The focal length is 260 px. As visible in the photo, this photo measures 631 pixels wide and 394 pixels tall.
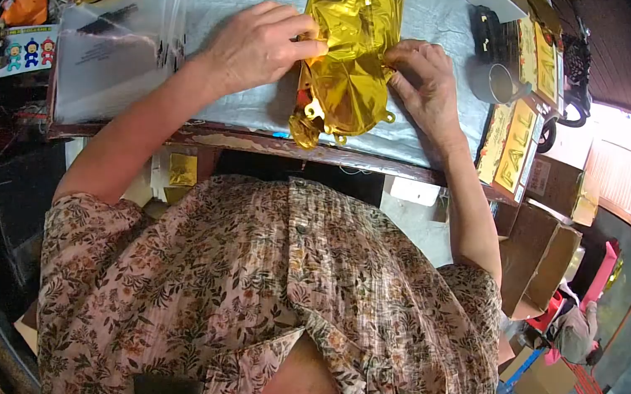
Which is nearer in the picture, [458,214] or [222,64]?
[222,64]

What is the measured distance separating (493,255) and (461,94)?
24.8 centimetres

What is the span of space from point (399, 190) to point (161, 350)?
0.98 meters

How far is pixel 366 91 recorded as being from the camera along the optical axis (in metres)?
0.30

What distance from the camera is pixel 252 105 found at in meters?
0.30

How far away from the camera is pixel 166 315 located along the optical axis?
15.5 cm

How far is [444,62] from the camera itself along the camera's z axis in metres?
0.27

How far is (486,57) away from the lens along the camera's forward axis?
0.32 m

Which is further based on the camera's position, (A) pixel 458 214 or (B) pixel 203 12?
(A) pixel 458 214

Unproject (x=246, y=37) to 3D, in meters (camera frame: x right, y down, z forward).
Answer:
(-0.064, -0.161, 0.216)

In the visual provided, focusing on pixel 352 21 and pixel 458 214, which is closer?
pixel 352 21

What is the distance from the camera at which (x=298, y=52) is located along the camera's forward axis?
237mm

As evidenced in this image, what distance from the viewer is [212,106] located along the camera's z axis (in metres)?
0.29

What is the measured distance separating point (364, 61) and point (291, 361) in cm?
34.0

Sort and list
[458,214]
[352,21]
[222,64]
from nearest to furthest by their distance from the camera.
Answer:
1. [222,64]
2. [352,21]
3. [458,214]

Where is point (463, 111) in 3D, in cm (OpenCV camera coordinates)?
(23.9, -13.5, 34.6)

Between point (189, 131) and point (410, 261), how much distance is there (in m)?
0.33

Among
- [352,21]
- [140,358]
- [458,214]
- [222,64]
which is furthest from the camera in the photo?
[458,214]

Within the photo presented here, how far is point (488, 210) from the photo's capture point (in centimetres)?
30.7

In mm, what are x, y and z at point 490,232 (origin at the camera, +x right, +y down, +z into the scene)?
(251, 47, 302)

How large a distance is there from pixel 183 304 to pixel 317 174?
400 millimetres

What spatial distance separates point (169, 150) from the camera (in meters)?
0.84

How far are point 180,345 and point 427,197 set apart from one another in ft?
3.51
